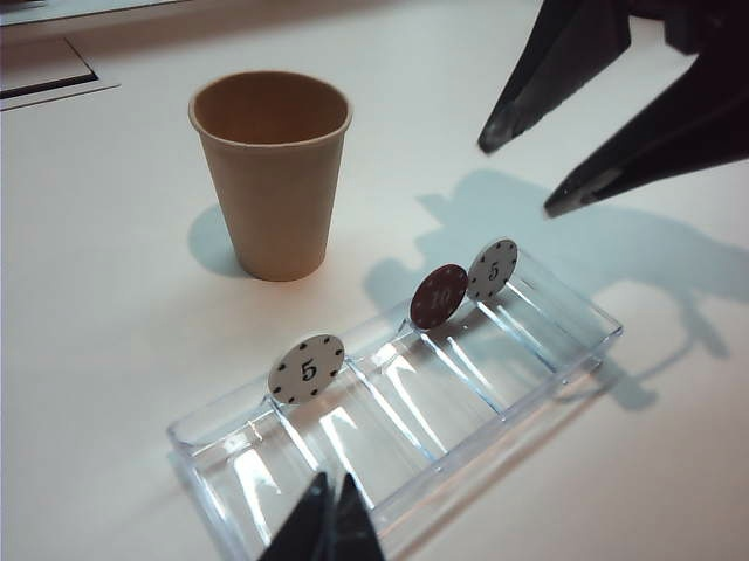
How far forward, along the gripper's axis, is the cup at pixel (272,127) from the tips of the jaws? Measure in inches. 8.9 inches
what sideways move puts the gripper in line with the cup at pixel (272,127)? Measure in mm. 54 millimetres to the left
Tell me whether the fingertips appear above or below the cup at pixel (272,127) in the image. below
